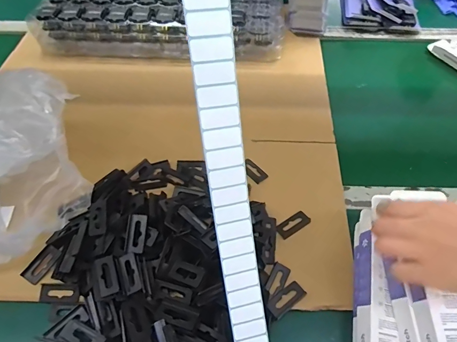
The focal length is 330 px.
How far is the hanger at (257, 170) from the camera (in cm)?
51.0
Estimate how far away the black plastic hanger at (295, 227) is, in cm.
46.0
